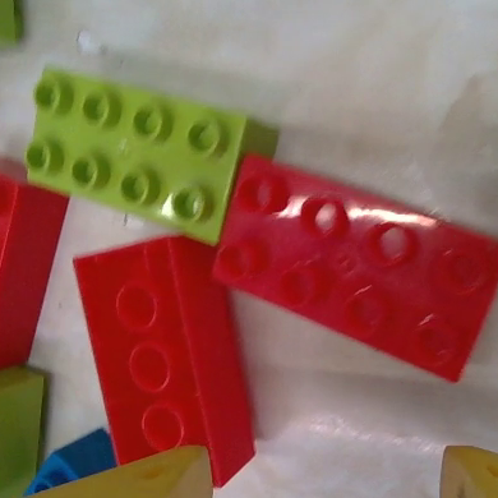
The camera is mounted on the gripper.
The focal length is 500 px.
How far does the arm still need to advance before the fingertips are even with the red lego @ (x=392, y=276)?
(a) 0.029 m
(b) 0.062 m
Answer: (a) 0.029 m
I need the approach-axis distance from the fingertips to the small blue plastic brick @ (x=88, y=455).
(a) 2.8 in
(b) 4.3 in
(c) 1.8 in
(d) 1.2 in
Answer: (c) 1.8 in
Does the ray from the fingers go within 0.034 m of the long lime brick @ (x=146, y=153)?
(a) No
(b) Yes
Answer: (a) No
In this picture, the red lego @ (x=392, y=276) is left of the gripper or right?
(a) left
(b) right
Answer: (b) right
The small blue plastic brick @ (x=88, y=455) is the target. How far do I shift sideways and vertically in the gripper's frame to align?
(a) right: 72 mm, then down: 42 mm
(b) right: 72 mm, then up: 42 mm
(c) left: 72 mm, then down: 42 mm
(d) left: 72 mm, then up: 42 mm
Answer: (c) left: 72 mm, then down: 42 mm
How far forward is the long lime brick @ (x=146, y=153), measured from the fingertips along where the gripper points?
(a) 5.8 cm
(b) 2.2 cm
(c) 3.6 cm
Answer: (a) 5.8 cm
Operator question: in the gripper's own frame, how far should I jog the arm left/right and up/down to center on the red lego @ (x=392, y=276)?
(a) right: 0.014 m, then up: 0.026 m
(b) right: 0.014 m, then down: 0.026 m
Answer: (a) right: 0.014 m, then up: 0.026 m
